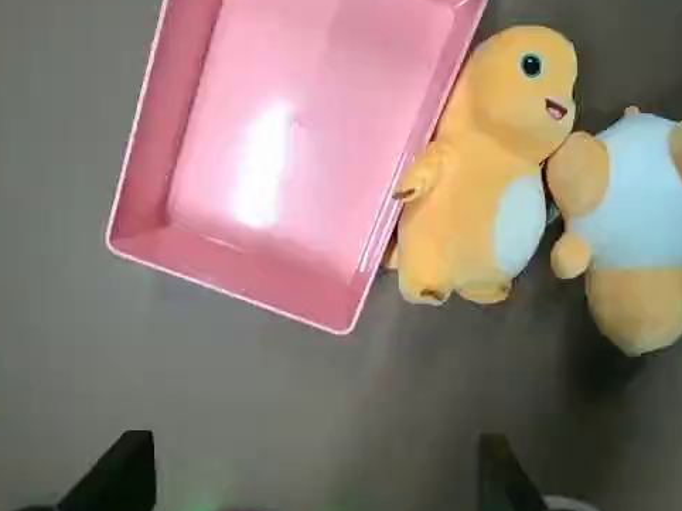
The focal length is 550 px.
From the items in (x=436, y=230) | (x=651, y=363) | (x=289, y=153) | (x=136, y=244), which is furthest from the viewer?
(x=651, y=363)

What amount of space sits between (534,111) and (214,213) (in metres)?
0.333

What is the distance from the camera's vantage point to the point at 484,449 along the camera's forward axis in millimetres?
138

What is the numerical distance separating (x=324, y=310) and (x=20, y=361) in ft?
1.274

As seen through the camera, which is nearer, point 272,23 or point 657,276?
point 657,276

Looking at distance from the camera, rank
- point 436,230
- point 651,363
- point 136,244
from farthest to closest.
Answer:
point 651,363 > point 136,244 > point 436,230

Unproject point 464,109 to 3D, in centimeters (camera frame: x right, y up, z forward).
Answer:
(10.2, 12.0, 45.1)

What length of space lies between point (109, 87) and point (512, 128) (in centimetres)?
39.6

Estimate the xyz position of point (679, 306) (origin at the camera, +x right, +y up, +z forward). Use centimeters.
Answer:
(29.3, -4.4, 46.6)

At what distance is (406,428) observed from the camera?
64.0 centimetres

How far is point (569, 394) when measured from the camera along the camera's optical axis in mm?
616

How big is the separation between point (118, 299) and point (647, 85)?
596 millimetres

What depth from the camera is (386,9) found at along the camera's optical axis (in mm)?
520

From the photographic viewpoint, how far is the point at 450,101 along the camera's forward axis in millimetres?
461

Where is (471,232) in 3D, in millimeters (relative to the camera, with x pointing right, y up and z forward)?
(106, 18, 445)

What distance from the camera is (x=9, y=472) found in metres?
0.693

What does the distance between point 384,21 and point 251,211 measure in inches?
9.06

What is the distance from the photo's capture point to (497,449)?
0.126 metres

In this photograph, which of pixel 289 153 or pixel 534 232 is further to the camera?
pixel 289 153

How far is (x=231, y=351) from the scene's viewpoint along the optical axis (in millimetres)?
627

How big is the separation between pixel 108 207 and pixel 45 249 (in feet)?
0.298

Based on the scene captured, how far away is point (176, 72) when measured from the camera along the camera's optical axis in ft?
1.634

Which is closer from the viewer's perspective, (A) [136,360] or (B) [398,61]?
(B) [398,61]
